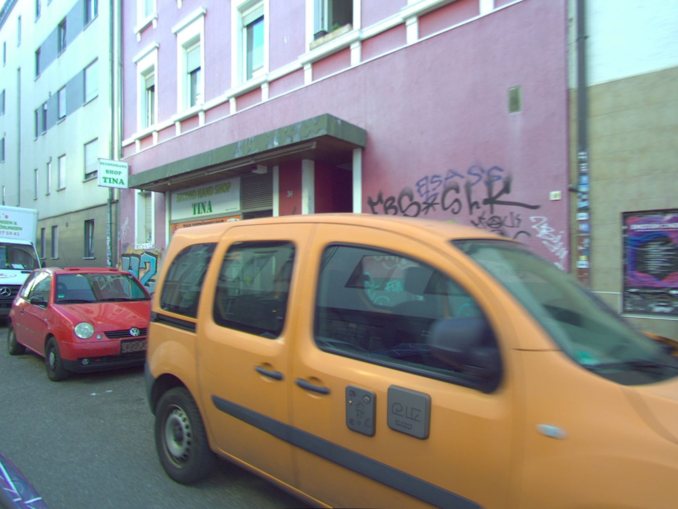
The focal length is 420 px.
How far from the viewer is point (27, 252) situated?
468 inches

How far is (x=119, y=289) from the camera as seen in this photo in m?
7.28

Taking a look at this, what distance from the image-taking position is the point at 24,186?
71.8 feet

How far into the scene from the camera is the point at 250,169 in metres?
8.81

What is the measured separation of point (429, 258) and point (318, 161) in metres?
6.53

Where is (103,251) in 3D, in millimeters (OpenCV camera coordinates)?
(-8125, -99, 14498)

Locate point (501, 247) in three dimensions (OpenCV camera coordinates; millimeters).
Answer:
(705, -27, 1839)

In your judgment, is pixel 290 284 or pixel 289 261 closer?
pixel 289 261

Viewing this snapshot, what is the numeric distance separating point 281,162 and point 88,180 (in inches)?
453

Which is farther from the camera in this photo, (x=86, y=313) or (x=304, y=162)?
(x=304, y=162)

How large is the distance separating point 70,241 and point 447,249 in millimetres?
18780

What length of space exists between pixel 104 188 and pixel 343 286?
13.9 metres

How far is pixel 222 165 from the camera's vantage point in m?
8.22

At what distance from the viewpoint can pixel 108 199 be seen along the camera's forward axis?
47.2 feet

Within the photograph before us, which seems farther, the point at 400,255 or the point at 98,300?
the point at 98,300

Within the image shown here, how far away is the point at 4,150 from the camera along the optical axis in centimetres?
2527

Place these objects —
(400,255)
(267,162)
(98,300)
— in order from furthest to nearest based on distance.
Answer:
(267,162)
(98,300)
(400,255)

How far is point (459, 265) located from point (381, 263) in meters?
0.45

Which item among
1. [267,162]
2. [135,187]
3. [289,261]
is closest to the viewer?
[289,261]

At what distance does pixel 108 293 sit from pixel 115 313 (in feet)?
6.37

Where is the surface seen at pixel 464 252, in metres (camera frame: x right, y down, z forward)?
(0.49, -0.01, 1.65)

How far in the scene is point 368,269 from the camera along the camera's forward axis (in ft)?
6.65

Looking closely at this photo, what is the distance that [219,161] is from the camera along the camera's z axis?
8132 millimetres
